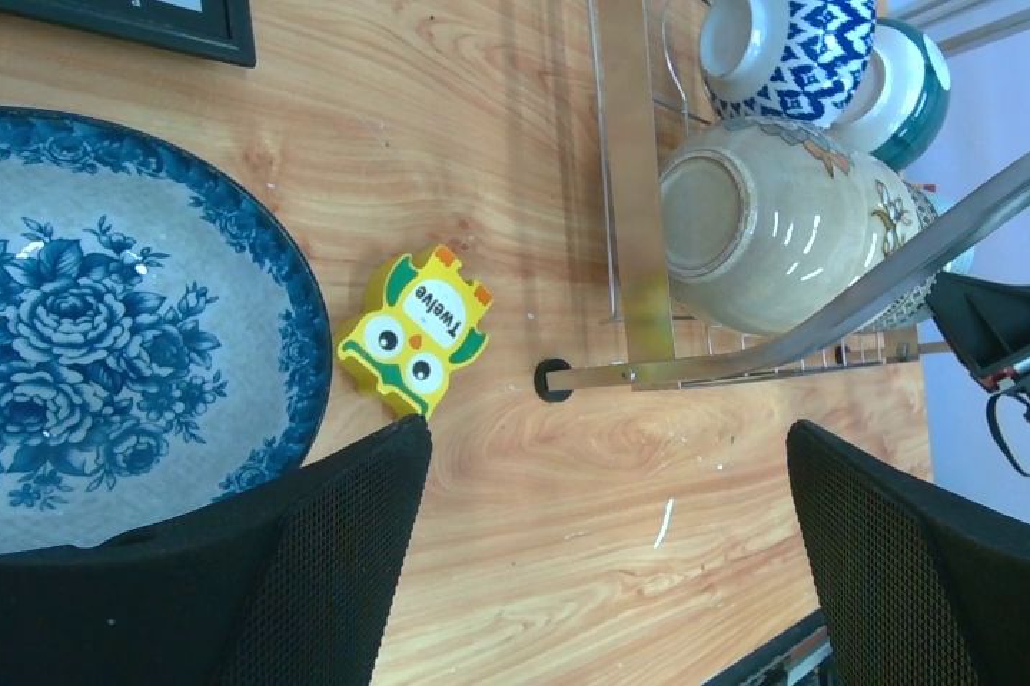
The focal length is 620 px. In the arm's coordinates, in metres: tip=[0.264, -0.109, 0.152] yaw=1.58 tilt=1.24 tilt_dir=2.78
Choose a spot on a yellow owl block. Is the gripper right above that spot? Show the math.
Yellow owl block: at (412, 339)
Going straight down, the gripper lands at: (348, 442)
Offset right in the image ≈ 0.014 m
Offset up in the image ≈ 0.043 m
Image right, in the arm's axes = (cos(yaw), sin(yaw)) = (cos(1.58), sin(1.58)) = (-0.009, 1.000)
Image up, in the arm's axes = (-sin(yaw), cos(yaw)) = (-1.000, -0.009)
Move = offset right × image right + offset up × image up = 0.014 × (-0.009, 1.000) + 0.043 × (-1.000, -0.009) = (-0.043, 0.014) m
Target = tip + move = (0.264, -0.109) + (-0.043, 0.014) = (0.221, -0.095) m
Distance to move = √((-0.043)² + 0.014²) = 0.045 m
Lined up (within 0.02 m)? 0.045 ≥ 0.02, so no
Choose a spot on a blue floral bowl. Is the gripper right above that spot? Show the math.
Blue floral bowl: at (160, 332)
Going straight down, the gripper lands at: (348, 442)
Offset right in the image ≈ -0.071 m
Offset up in the image ≈ 0.031 m
Image right, in the arm's axes = (cos(yaw), sin(yaw)) = (cos(1.58), sin(1.58)) = (-0.009, 1.000)
Image up, in the arm's axes = (-sin(yaw), cos(yaw)) = (-1.000, -0.009)
Move = offset right × image right + offset up × image up = -0.071 × (-0.009, 1.000) + 0.031 × (-1.000, -0.009) = (-0.030, -0.071) m
Target = tip + move = (0.264, -0.109) + (-0.030, -0.071) = (0.234, -0.180) m
Distance to move = √((-0.030)² + (-0.071)²) = 0.077 m
Lined up (within 0.02 m)? 0.077 ≥ 0.02, so no
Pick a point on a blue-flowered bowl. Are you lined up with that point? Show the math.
Blue-flowered bowl: at (784, 49)
Going straight down, the gripper lands at: (348, 442)
Offset right in the image ≈ 0.166 m
Offset up in the image ≈ 0.217 m
Image right, in the arm's axes = (cos(yaw), sin(yaw)) = (cos(1.58), sin(1.58)) = (-0.009, 1.000)
Image up, in the arm's axes = (-sin(yaw), cos(yaw)) = (-1.000, -0.009)
Move = offset right × image right + offset up × image up = 0.166 × (-0.009, 1.000) + 0.217 × (-1.000, -0.009) = (-0.218, 0.164) m
Target = tip + move = (0.264, -0.109) + (-0.218, 0.164) = (0.046, 0.055) m
Distance to move = √((-0.218)² + 0.164²) = 0.273 m
Lined up (within 0.02 m)? 0.273 ≥ 0.02, so no
